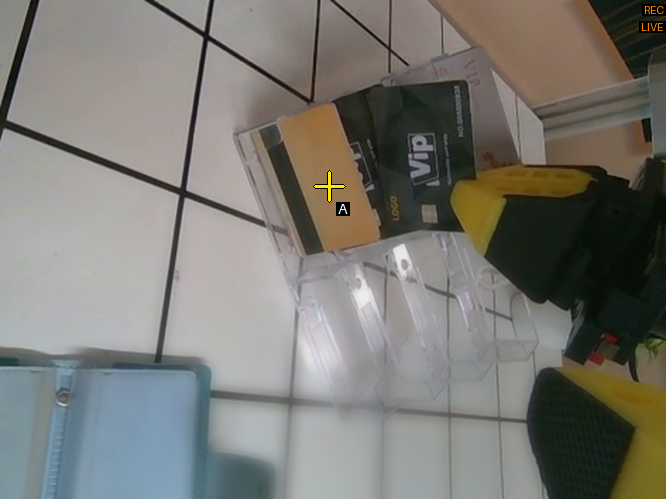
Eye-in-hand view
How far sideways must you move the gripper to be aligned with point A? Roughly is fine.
0.04 meters to the right
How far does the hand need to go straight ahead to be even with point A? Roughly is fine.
0.23 meters
